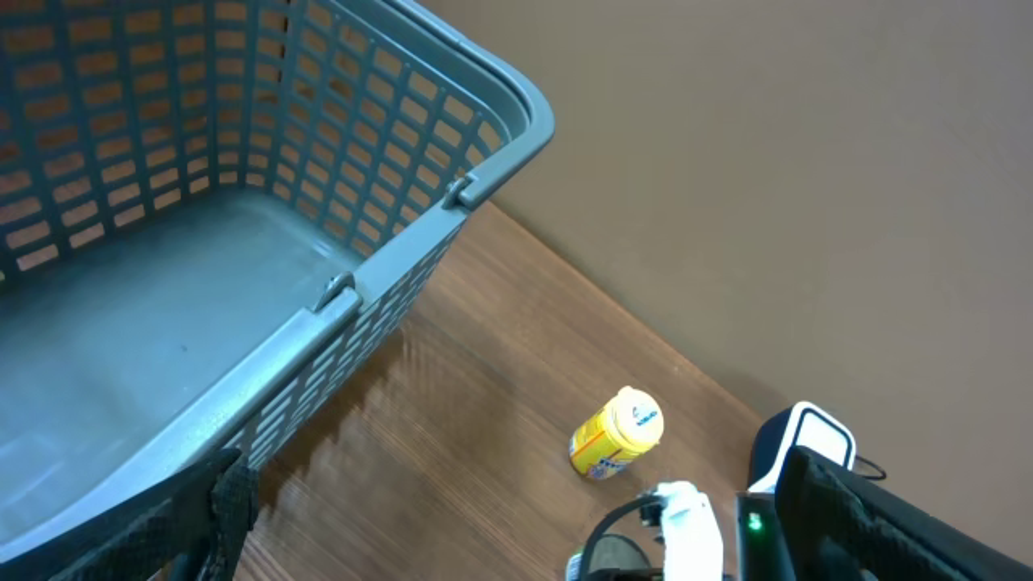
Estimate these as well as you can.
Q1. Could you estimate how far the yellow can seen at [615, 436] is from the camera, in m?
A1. 0.475m

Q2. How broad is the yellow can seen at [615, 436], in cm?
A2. 5.3cm

